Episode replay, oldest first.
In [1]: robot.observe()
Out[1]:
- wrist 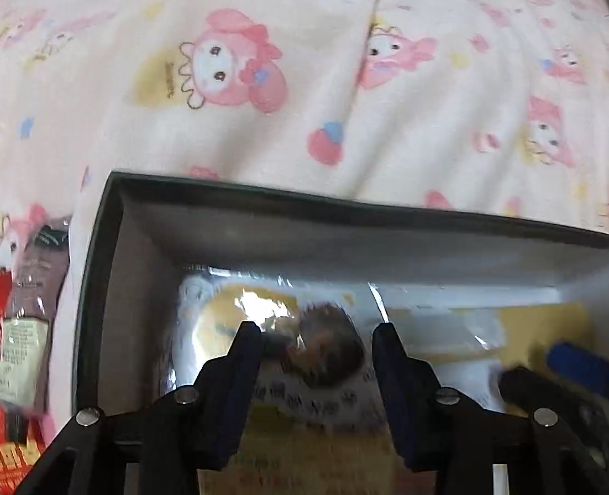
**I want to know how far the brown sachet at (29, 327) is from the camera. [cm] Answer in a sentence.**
The brown sachet at (29, 327) is at a depth of 13.2cm.

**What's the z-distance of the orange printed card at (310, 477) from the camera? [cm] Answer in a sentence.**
Along the camera's viewing axis, the orange printed card at (310, 477) is 12.1cm out.

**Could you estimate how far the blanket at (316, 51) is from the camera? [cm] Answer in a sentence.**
The estimated depth of the blanket at (316, 51) from the camera is 21.4cm.

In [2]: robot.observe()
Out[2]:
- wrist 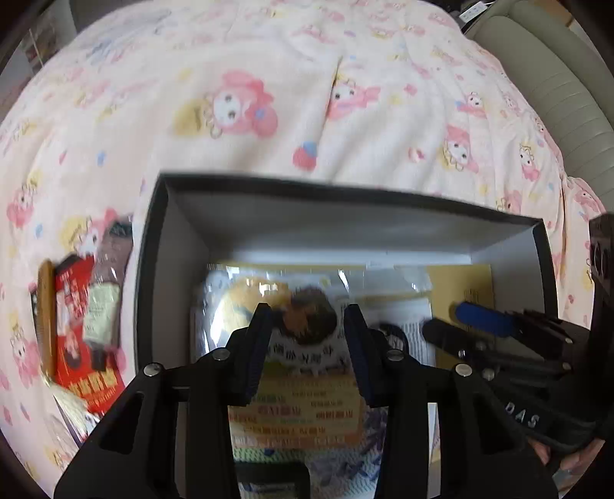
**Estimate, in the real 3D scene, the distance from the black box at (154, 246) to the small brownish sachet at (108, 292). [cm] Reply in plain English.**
Straight-line distance, the black box at (154, 246) to the small brownish sachet at (108, 292): 9.9cm.

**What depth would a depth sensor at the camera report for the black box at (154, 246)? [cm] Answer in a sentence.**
From where the picture was taken, the black box at (154, 246) is about 8.9cm away.

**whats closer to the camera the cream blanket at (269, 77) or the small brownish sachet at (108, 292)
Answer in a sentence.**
Of the cream blanket at (269, 77) and the small brownish sachet at (108, 292), the shallower in depth is the small brownish sachet.

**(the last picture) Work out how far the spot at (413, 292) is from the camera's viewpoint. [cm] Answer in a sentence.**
The camera is separated from the spot at (413, 292) by 16.4cm.

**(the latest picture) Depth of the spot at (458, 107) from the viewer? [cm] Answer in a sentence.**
The estimated depth of the spot at (458, 107) from the camera is 27.2cm.

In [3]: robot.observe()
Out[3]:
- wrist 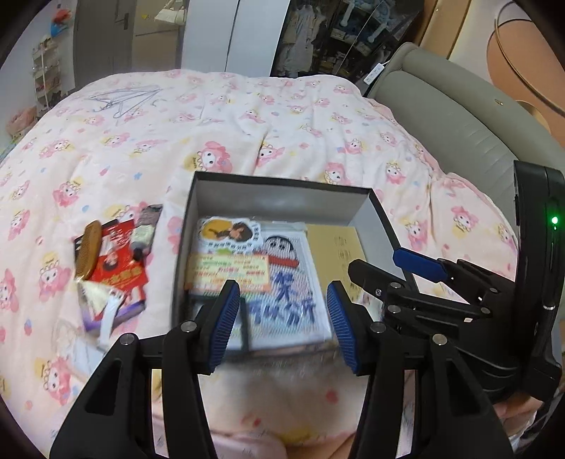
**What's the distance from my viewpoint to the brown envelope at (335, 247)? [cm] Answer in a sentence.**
The brown envelope at (335, 247) appears at a camera distance of 36.5cm.

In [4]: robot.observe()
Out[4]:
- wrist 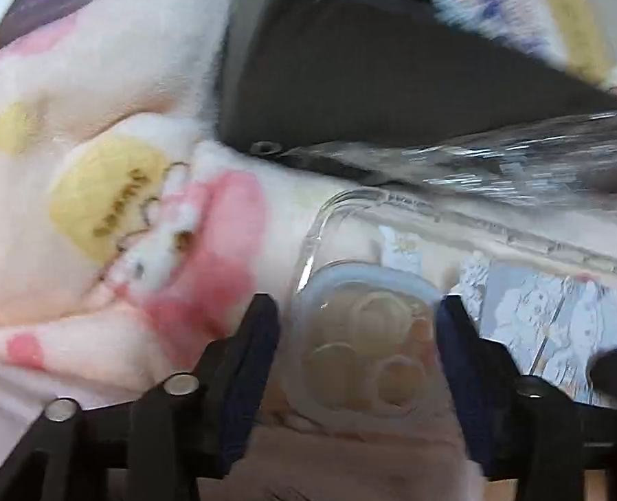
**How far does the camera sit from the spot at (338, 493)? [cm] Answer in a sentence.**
The estimated depth of the spot at (338, 493) from the camera is 12.9cm.

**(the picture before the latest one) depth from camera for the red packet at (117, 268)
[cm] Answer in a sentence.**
From where the picture was taken, the red packet at (117, 268) is about 24.5cm away.

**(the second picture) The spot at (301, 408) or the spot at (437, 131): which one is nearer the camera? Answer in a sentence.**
Between the spot at (301, 408) and the spot at (437, 131), the lens is nearest to the spot at (301, 408).

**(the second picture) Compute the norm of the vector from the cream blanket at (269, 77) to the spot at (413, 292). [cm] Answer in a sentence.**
The Euclidean distance from the cream blanket at (269, 77) to the spot at (413, 292) measures 24.5cm.

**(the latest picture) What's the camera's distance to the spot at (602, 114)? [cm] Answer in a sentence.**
The depth at the spot at (602, 114) is 11.7cm.

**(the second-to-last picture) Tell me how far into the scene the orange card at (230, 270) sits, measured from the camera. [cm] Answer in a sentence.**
The orange card at (230, 270) sits 27.3cm from the camera.

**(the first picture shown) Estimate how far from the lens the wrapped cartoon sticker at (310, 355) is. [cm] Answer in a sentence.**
The wrapped cartoon sticker at (310, 355) is at a depth of 14.0cm.

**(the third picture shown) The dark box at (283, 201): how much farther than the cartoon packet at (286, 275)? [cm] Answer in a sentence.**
Depth-wise, the dark box at (283, 201) exceeds the cartoon packet at (286, 275) by 6.8cm.

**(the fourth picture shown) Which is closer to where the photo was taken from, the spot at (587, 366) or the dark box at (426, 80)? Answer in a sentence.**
Of the spot at (587, 366) and the dark box at (426, 80), the lower depth value goes to the dark box at (426, 80).

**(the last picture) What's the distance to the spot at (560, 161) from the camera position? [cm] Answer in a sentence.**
From the lens, the spot at (560, 161) is about 15.1cm away.

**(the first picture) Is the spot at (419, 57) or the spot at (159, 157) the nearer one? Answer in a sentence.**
Of the two, the spot at (419, 57) and the spot at (159, 157), the one nearest the camera is the spot at (159, 157).

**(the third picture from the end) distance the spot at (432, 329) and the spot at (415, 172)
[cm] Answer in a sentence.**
As the crow flies, the spot at (432, 329) to the spot at (415, 172) is 17.5cm.

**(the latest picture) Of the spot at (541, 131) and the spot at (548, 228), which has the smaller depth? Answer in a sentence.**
Weighing the spot at (541, 131) against the spot at (548, 228) for camera distance, the nearer is the spot at (541, 131).

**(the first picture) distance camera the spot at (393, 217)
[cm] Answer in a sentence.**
The depth of the spot at (393, 217) is 10.5cm.

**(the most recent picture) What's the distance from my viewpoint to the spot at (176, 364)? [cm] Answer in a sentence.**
The z-distance from the camera to the spot at (176, 364) is 13.6cm.

